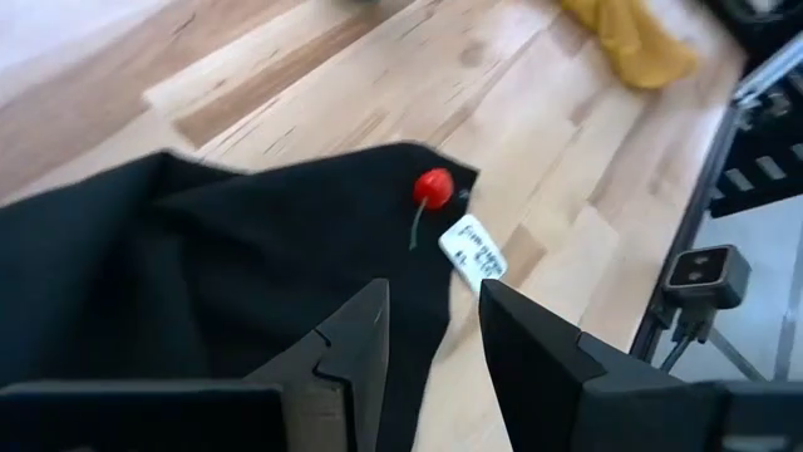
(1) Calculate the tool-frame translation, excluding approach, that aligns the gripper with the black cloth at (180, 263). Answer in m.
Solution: 0.114 m left; 0.023 m down
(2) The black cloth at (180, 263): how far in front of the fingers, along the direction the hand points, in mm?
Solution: 73 mm
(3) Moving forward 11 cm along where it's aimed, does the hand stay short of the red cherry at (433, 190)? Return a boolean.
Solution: True
